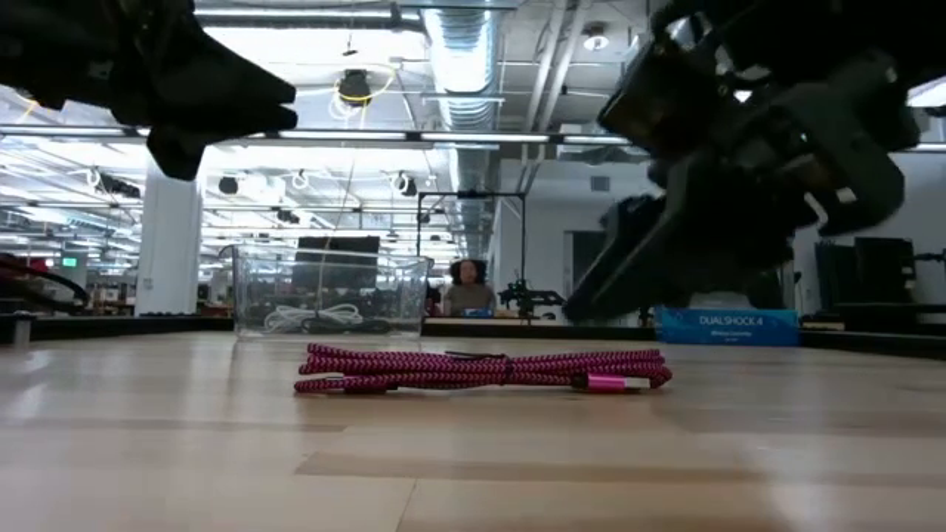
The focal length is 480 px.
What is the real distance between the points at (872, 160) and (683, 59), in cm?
8.9
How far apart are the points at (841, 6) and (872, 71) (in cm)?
3.6
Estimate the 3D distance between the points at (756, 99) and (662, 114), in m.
0.078
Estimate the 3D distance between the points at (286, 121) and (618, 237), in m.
0.236
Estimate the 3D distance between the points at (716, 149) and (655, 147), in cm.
4.5
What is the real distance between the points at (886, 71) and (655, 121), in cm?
11.5
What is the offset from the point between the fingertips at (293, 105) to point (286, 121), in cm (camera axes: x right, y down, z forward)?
-0.8, 0.9, 0.7
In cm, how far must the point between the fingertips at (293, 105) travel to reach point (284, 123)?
1.6
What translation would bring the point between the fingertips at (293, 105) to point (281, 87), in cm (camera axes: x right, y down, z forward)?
-0.1, -0.6, -1.7
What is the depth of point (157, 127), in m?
0.323
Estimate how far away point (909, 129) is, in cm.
25.7
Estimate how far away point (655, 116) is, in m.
0.245
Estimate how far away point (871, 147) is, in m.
0.161
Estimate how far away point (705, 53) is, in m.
0.217
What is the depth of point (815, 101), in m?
0.161
